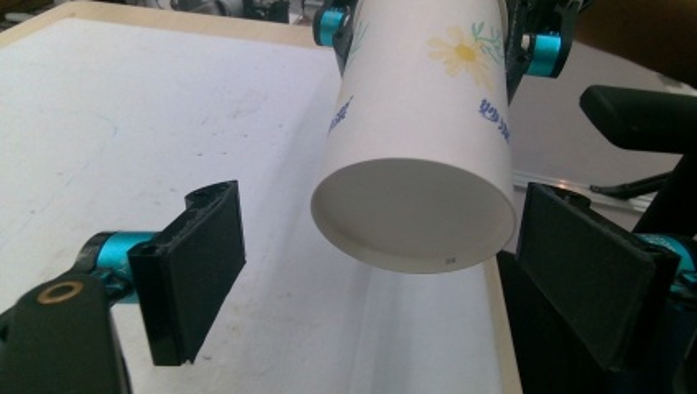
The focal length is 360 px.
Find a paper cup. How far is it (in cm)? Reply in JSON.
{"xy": [415, 174], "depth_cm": 8.0}
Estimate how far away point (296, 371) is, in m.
0.182
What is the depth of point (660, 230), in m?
0.404
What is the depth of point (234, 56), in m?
0.419
